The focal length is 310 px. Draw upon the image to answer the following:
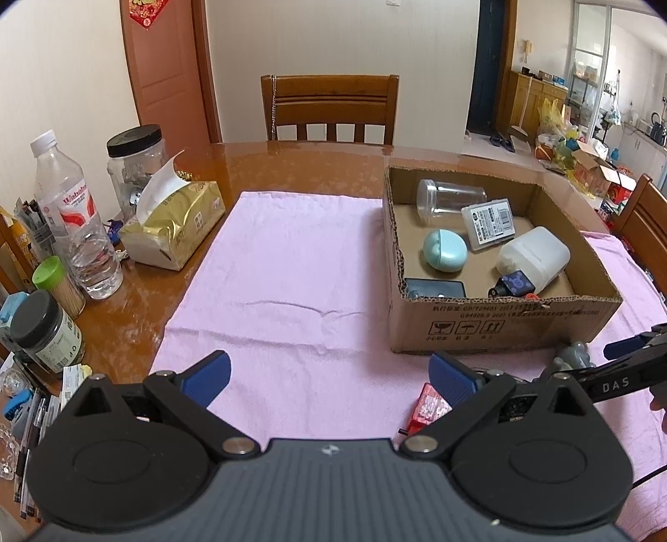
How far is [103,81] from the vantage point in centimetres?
82.1

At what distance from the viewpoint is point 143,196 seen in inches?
11.69

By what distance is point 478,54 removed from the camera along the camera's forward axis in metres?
2.733

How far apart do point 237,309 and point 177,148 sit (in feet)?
5.814

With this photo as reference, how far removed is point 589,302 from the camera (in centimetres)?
20.8

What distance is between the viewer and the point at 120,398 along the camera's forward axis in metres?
0.070

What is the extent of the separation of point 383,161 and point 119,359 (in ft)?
1.761

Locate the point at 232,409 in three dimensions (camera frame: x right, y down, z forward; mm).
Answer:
(-81, 107, 234)

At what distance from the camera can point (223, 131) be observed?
6.711ft

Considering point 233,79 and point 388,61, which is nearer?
point 388,61

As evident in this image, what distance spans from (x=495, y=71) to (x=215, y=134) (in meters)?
3.401

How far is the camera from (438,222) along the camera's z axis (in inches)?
15.60

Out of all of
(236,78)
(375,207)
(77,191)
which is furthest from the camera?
(236,78)

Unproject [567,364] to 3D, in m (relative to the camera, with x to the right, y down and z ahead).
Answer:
(0.219, 0.077, 0.216)

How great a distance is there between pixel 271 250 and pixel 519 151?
3.475 m

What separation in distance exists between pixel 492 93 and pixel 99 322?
14.190 feet

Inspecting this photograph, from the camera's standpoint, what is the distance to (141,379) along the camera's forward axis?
0.248 m

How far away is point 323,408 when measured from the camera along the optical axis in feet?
0.778

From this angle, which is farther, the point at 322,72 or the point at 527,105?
the point at 527,105

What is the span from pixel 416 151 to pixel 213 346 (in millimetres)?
558

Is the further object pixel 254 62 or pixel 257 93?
pixel 257 93

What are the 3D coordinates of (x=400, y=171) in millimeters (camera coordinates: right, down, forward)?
(96, -147, 392)

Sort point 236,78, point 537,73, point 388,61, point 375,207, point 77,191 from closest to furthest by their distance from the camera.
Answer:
point 77,191
point 375,207
point 388,61
point 236,78
point 537,73
